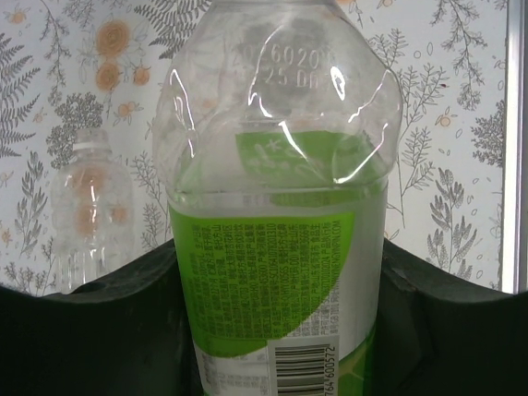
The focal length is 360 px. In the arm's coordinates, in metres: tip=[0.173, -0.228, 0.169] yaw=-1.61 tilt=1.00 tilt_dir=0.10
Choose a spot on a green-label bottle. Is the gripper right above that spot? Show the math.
Green-label bottle: at (275, 304)
Spot straight below the gripper: (283, 220)
Error right in the picture ~ 0.015 m (as if seen from straight overhead; perspective puts the point's pixel left of the landing spot)
Error up in the picture ~ -0.017 m
Picture right, in the arm's axes = (cos(yaw), sin(yaw)) = (cos(-1.61), sin(-1.61)) = (-0.039, -0.999)
Picture up, in the arm's axes = (-sin(yaw), cos(yaw)) = (0.999, -0.039)
Move = error right * picture right + error up * picture up = 0.015 * (-0.039, -0.999) + (-0.017) * (0.999, -0.039) = (-0.018, -0.014) m
Goal = tip + move = (0.173, -0.228) + (-0.018, -0.014) = (0.155, -0.242) m
Length of the move = sqrt((-0.018)**2 + (-0.014)**2) = 0.023 m
Lined up (within 0.02 m)? 0.023 >= 0.02, so no
